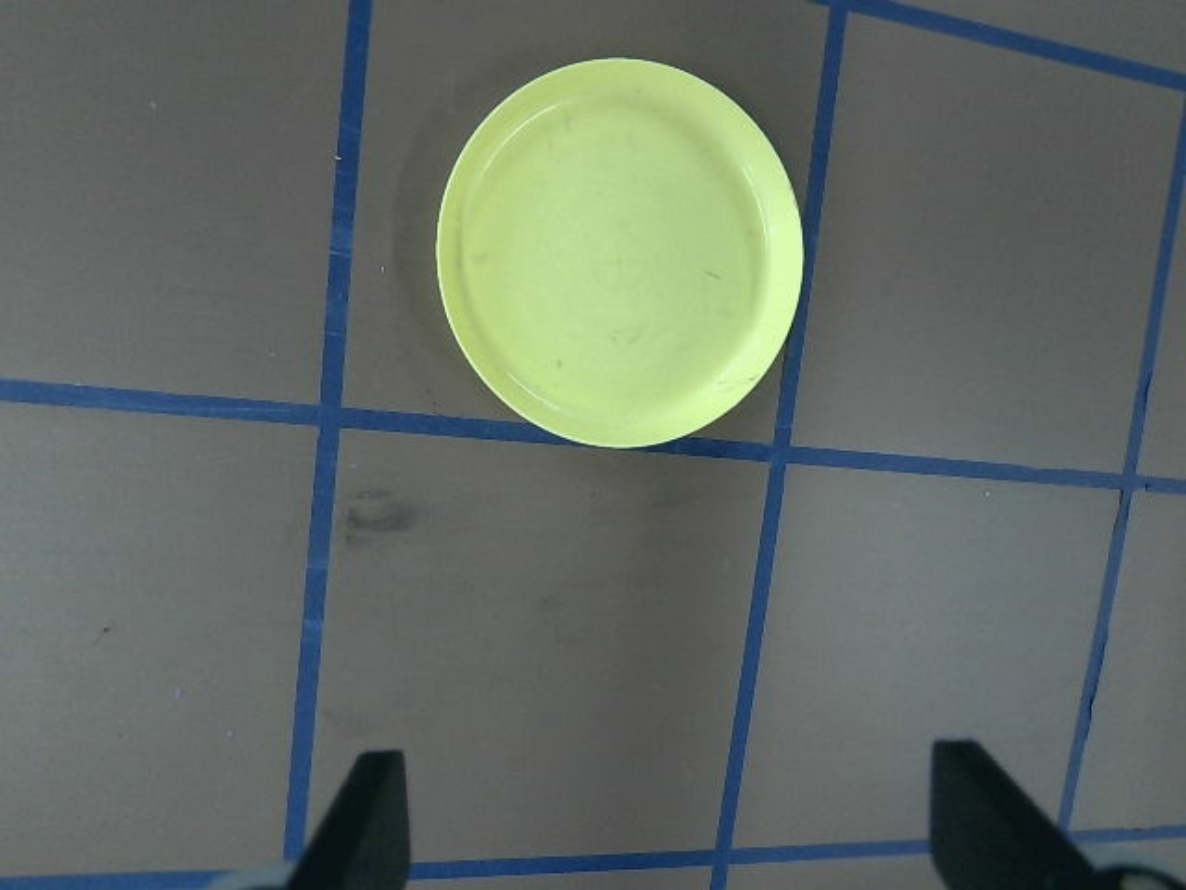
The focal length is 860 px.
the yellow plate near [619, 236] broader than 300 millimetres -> no
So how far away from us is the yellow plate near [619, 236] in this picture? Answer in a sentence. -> It's 429 millimetres away.
